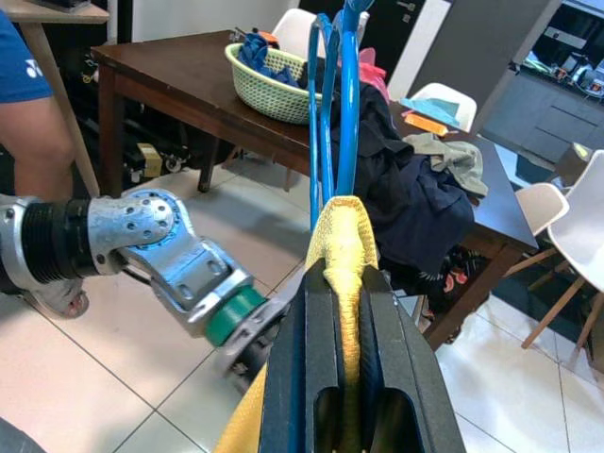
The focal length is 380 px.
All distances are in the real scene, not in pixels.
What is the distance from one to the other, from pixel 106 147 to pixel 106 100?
0.110 meters

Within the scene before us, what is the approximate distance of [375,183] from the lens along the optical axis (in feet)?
2.295

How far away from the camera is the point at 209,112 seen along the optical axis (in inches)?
30.14

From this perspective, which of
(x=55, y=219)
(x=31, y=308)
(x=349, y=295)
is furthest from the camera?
(x=31, y=308)

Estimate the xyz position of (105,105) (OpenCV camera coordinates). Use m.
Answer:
(-0.436, -0.252, 0.833)

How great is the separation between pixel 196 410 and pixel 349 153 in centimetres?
95.1

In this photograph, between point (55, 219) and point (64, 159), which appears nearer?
point (55, 219)

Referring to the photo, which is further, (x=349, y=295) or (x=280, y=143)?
(x=280, y=143)

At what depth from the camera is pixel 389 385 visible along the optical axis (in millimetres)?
65

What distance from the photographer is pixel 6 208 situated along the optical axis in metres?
0.263

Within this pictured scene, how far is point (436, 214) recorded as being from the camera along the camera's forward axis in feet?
2.321

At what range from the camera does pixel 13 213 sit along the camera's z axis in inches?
10.34

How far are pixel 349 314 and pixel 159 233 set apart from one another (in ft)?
0.731

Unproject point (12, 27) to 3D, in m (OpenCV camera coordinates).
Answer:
(-0.520, -0.343, 0.682)

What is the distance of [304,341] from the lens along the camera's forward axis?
73 mm

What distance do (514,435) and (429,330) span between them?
1.587 ft

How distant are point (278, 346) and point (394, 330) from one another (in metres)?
0.023

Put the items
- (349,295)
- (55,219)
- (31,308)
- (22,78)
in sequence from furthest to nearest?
1. (31,308)
2. (22,78)
3. (55,219)
4. (349,295)

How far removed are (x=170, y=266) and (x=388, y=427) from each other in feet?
0.757

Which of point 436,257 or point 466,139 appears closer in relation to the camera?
point 436,257

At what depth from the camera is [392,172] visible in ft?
2.329

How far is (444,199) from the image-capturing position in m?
0.701

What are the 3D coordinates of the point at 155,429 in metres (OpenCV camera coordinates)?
(-0.332, 0.469, 0.845)
